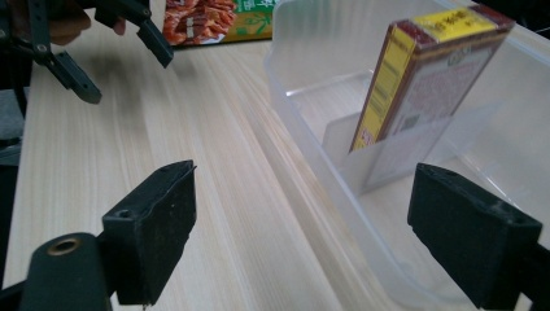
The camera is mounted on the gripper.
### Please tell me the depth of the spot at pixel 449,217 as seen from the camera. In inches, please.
~3.1 inches

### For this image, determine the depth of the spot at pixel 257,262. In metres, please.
~0.190 metres

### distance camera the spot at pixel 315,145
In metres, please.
~0.184 metres

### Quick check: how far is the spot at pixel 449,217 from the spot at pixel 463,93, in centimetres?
~12.4 centimetres

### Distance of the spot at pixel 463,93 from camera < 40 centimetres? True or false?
true

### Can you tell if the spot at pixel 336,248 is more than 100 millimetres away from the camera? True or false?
true

